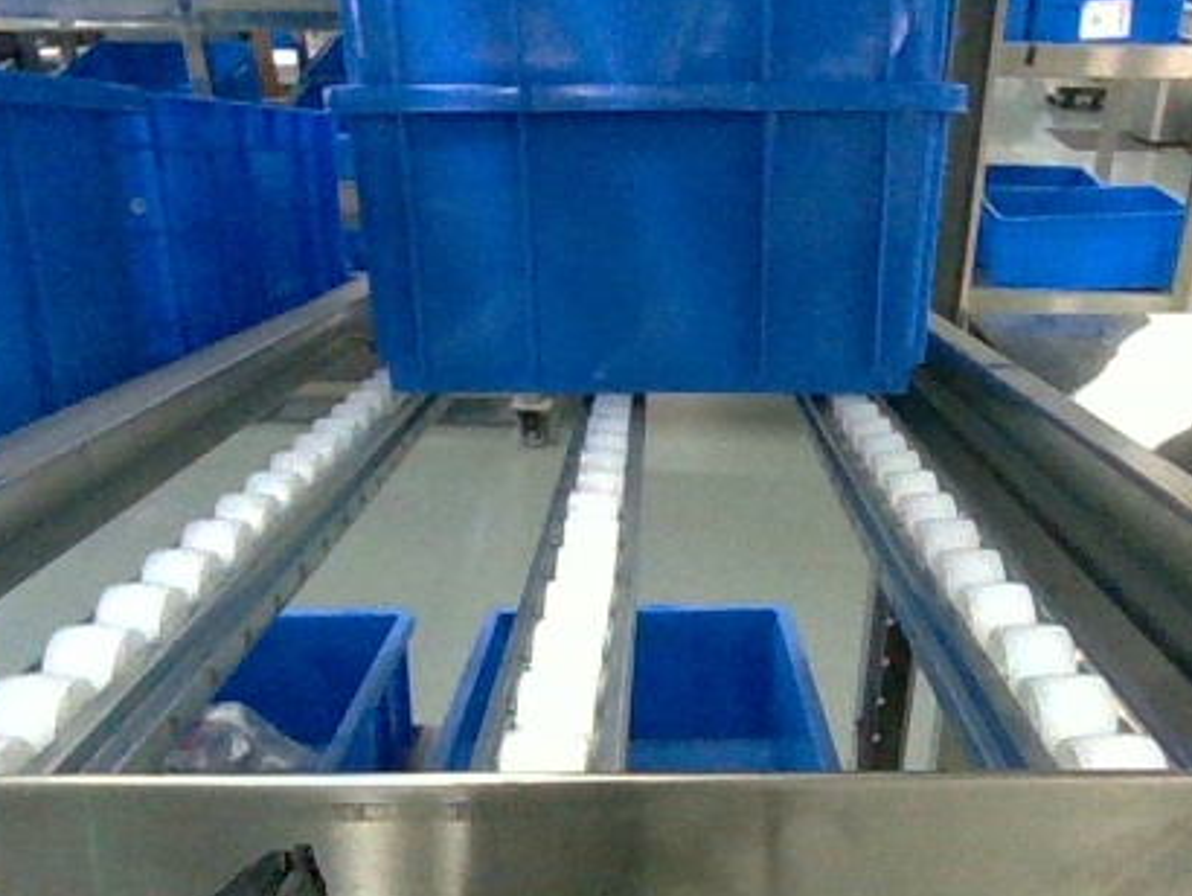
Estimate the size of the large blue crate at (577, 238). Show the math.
True size ≈ 31.4 cm
Endpoints: (367, 238), (931, 238)
Size in the image = 931 − 367 = 564 px
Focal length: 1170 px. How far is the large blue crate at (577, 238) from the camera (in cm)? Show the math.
Distance = focal length × true size / size in the image = 1170 × 31.4 / 564 = 65.1 cm
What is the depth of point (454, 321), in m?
0.675
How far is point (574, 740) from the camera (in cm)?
30.8
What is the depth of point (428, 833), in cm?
23.5
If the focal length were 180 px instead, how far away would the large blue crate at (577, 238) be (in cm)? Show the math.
Distance = focal length × true size / size in the image = 180 × 31.4 / 564 = 10.0 cm
